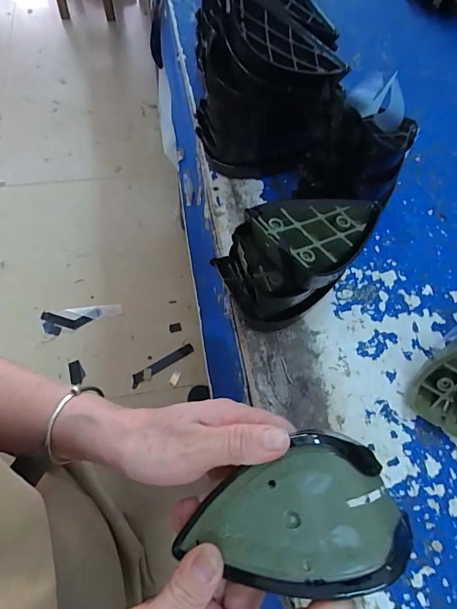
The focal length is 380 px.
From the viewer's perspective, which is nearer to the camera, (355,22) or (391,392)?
(391,392)

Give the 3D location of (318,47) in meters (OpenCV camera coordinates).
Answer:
(0.088, -0.253, 0.376)

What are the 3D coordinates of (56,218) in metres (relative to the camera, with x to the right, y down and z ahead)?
(-0.574, -0.288, 1.276)

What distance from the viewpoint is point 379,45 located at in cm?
62.8

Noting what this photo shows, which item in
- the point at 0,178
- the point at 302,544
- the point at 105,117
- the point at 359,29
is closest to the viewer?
the point at 302,544

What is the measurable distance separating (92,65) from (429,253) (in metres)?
1.733

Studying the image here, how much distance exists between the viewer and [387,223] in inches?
17.64

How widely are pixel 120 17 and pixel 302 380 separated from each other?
2.278 metres

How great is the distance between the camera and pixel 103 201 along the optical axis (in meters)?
1.312

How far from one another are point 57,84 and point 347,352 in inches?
67.78

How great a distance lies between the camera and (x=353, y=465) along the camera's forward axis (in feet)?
0.702

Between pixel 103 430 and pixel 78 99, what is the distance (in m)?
1.691

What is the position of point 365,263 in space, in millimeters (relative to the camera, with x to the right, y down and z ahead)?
(151, -45, 420)

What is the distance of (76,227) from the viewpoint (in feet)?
4.164

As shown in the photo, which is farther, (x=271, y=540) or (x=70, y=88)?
(x=70, y=88)

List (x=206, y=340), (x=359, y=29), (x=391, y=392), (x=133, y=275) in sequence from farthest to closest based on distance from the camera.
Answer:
(x=133, y=275), (x=359, y=29), (x=206, y=340), (x=391, y=392)

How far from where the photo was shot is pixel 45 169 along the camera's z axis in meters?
1.358

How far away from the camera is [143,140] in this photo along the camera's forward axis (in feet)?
4.714

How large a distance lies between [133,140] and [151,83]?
0.993 feet

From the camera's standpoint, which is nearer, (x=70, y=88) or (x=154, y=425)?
(x=154, y=425)

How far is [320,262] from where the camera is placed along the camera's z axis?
310 millimetres

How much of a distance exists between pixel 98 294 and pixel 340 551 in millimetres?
1060

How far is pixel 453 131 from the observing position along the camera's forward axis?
53.6 cm
